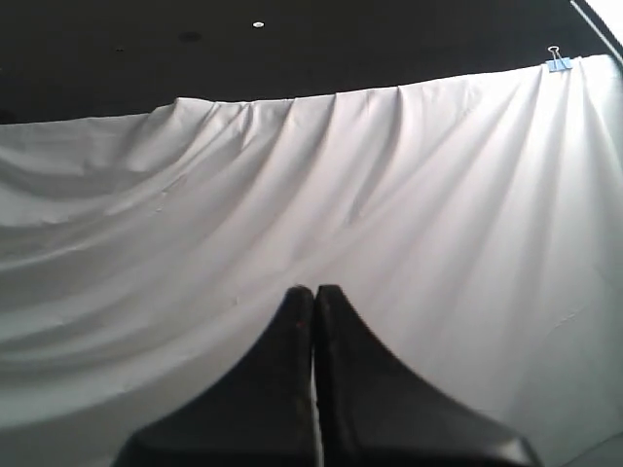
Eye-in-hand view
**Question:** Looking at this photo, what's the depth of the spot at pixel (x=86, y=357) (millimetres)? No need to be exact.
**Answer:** 975

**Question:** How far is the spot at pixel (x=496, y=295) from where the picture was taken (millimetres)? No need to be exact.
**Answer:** 1009

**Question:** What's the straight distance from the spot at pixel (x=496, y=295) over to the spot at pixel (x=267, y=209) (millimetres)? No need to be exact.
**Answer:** 515

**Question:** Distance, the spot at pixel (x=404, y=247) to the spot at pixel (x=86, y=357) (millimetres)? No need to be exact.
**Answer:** 687

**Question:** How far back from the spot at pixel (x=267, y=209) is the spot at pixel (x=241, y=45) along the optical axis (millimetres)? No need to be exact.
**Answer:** 456

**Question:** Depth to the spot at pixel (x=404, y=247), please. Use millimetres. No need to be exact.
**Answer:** 1013

